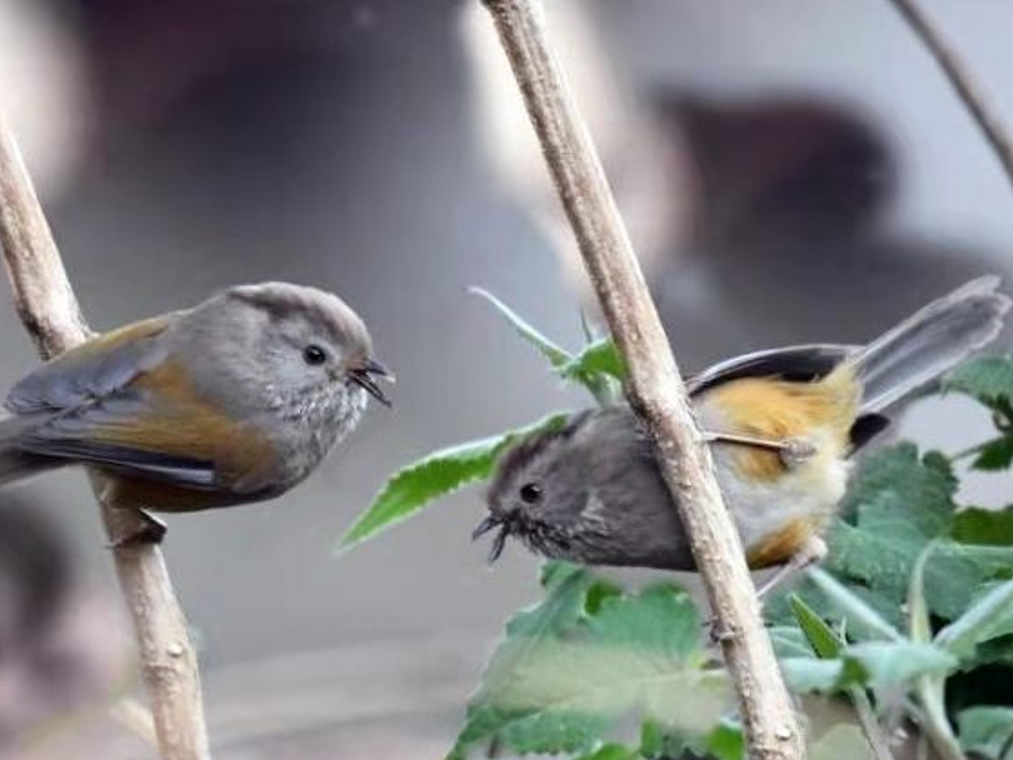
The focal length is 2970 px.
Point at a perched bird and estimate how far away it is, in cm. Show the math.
Pixel: (752, 451)
Endpoints: (493, 546), (999, 331)
Size in the image = sqrt((999 - 493)^2 + (546 - 331)^2) = 550 px
Actual size: about 11.9 cm
Distance = focal length * actual size / size in the image = 2970 * 11.9 / 550 = 64.3 cm
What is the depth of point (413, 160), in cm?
79.0
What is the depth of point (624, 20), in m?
0.734
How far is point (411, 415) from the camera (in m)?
0.728
